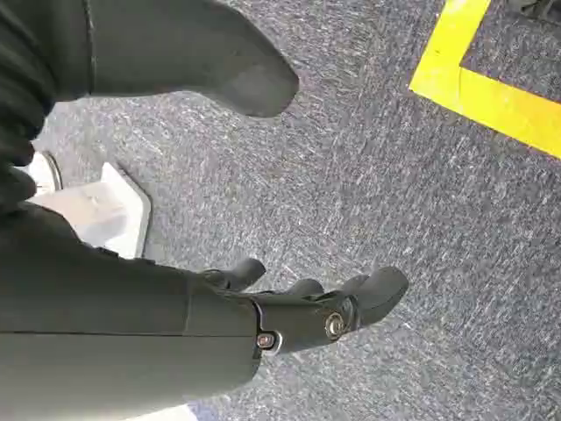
The distance from the camera to the surface at x=271, y=255 is 0.84 m.
Of the surface at x=304, y=45 and the surface at x=355, y=395, the camera is closer to the surface at x=304, y=45.
The surface at x=527, y=24 and the surface at x=522, y=394 are 0.52 m apart.
The camera is separated from the surface at x=522, y=394 by 0.55 m.
The surface at x=512, y=124 has a depth from the camera of 0.48 m.
